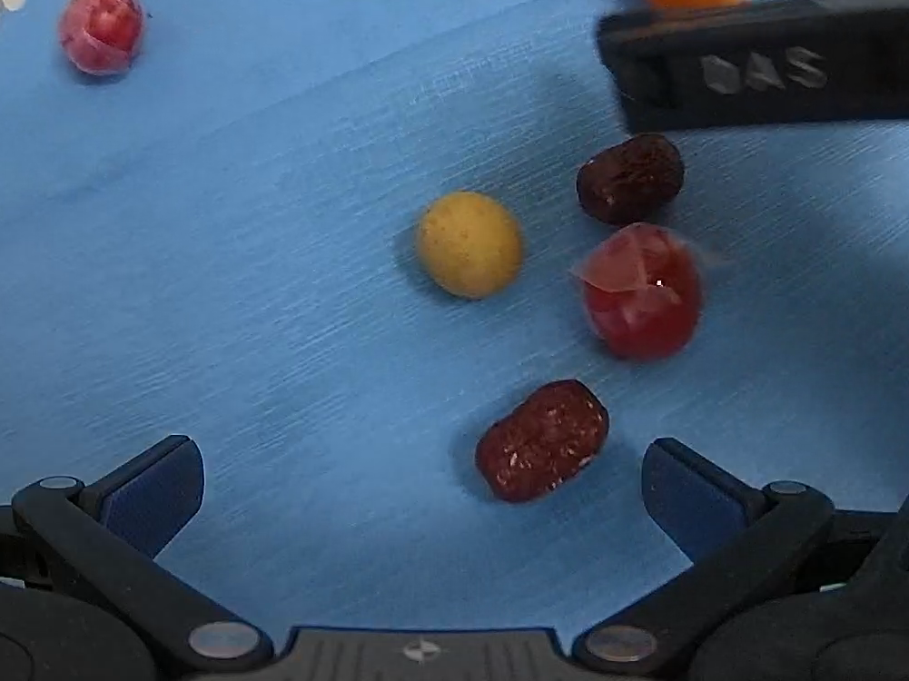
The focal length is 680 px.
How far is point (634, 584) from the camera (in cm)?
14.1
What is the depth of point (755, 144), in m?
0.186
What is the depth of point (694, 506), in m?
0.111
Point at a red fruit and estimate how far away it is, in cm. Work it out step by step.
Position in the image: (640, 281)
Endpoints: (624, 229), (661, 358)
Size in the image = √((661 − 624)² + (358 − 229)²) = 134 px
Actual size ≈ 3.2 cm
Distance from the camera = focal length × actual size / size in the image = 680 × 3.2 / 134 = 16.2 cm
